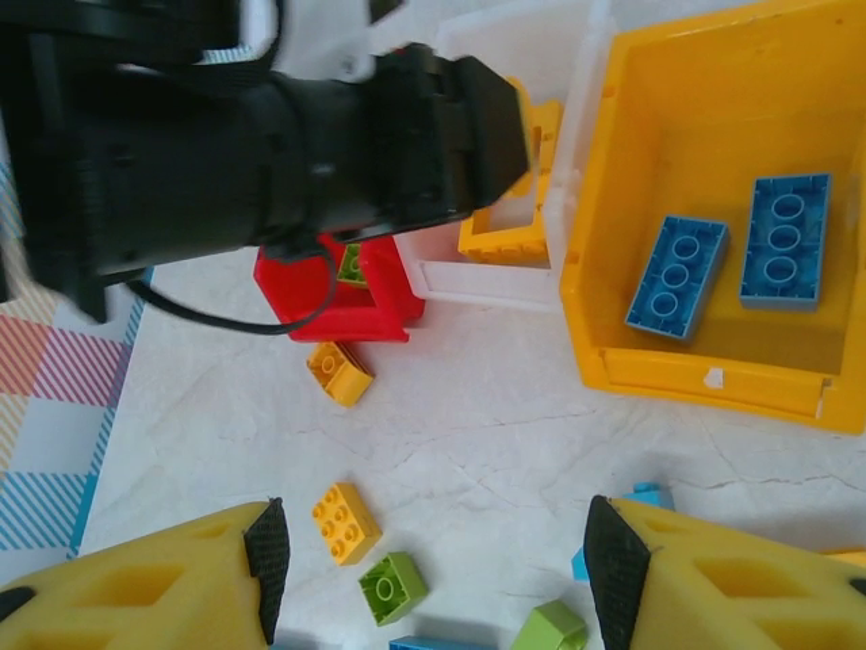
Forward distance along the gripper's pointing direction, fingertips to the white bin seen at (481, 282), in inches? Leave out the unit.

9.4

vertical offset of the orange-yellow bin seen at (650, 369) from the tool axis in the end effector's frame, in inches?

down: 2.3

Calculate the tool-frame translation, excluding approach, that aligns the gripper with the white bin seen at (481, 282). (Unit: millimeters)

right: 31 and down: 48

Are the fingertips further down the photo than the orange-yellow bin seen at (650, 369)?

yes

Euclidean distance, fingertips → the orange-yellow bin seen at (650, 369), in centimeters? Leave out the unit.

19.4

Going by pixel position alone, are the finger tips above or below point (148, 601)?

above

